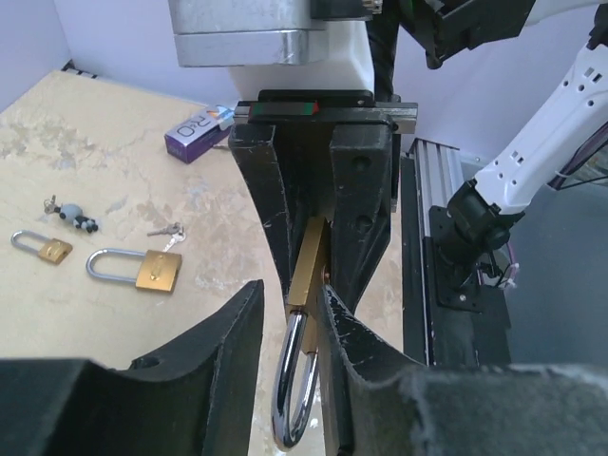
Query: Does the end effector need a leftward or rightward shift to align with the key seen at [174, 228]? Answer in JSON.
Result: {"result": "left"}
Query: Going 460 mm along the direction the fingers point: short of the key seen at [174, 228] still? Answer in JSON.
Result: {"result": false}
